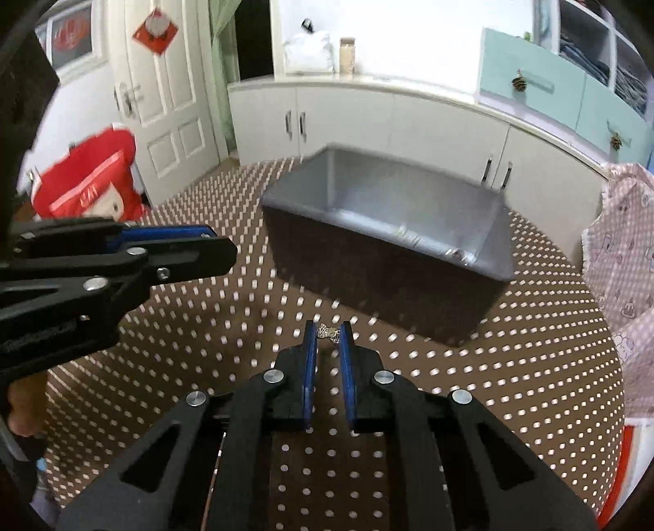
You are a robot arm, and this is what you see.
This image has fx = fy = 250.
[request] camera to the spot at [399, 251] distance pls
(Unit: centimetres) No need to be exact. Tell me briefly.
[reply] The spot at [399, 251] sits about 11 centimeters away.
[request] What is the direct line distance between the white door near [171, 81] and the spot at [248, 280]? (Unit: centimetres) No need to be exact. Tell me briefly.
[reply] Just about 193 centimeters.
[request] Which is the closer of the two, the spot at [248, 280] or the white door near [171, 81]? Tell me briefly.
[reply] Going with the spot at [248, 280].
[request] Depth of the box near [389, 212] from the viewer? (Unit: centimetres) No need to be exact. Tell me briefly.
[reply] That's 21 centimeters.
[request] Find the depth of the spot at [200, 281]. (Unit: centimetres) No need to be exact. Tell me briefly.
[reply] Depth: 18 centimeters.
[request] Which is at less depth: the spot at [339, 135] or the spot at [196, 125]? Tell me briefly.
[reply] The spot at [339, 135], it seems.
